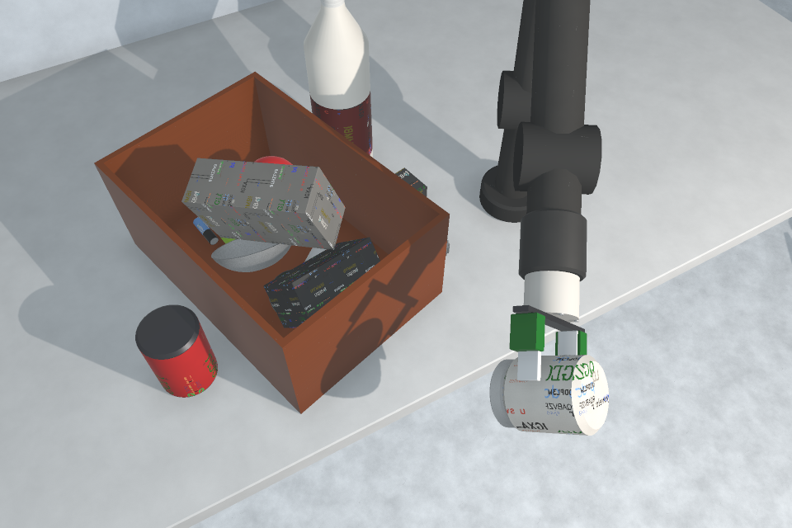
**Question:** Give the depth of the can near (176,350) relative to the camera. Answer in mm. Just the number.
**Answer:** 771

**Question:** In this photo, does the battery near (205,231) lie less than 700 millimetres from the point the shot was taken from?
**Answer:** no

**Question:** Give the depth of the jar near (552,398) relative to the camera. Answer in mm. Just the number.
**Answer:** 625

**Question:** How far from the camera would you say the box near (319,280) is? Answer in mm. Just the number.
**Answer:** 804

